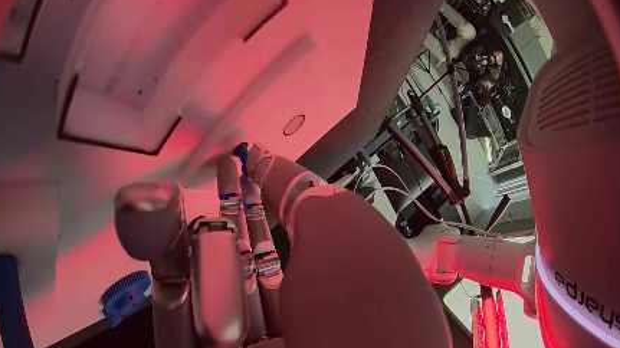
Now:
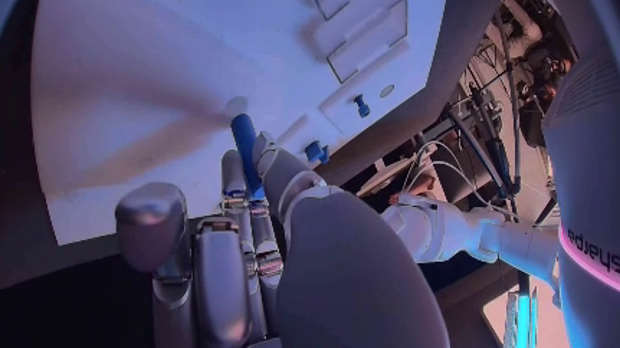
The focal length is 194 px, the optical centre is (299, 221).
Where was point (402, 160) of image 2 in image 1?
[345, 176]
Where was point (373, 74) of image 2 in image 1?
[256, 104]
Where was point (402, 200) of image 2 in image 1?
hidden
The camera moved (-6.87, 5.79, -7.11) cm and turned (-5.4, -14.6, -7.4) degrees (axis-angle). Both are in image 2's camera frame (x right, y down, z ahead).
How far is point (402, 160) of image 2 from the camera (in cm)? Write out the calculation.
Match in image 1: (345, 176)
Lens distortion: too large to triangulate
Depth by eye ≈ 151.4 cm
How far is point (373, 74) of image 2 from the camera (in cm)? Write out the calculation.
Match in image 1: (256, 104)
Lens distortion: too large to triangulate
Depth by eye ≈ 17.2 cm
